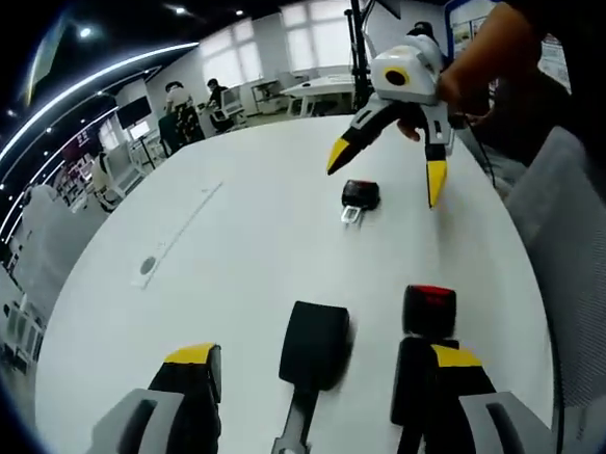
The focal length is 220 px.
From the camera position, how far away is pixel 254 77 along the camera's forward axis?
4187 millimetres

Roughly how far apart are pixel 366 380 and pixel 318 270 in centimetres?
13.0

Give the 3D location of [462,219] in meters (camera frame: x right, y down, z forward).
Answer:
(0.222, -0.014, 0.251)

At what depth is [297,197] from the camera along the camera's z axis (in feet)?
1.165

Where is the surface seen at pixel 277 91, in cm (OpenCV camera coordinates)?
(-63.3, -304.6, 426.7)

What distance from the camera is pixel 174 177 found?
60.5 cm

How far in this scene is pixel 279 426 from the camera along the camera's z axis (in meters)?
0.129

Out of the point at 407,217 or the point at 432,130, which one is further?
the point at 407,217

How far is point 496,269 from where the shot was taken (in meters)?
0.184

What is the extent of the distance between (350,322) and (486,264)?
18.2cm

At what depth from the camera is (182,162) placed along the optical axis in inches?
27.91

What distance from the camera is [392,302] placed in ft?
0.642

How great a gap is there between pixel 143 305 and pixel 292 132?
59.4cm

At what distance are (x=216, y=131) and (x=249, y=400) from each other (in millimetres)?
4737

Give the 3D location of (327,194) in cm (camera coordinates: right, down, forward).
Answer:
(3.9, -5.1, 34.5)

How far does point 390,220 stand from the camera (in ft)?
0.907

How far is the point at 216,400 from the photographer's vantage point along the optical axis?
0.066 metres

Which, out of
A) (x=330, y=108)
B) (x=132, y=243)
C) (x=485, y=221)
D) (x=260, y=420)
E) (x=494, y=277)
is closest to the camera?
(x=260, y=420)

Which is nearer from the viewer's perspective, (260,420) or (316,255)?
(260,420)

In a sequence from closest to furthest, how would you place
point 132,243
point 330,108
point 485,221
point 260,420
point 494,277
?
1. point 260,420
2. point 494,277
3. point 485,221
4. point 132,243
5. point 330,108

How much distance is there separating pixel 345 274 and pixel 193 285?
0.647 feet

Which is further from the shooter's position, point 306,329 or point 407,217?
point 407,217

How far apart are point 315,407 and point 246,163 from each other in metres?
0.511
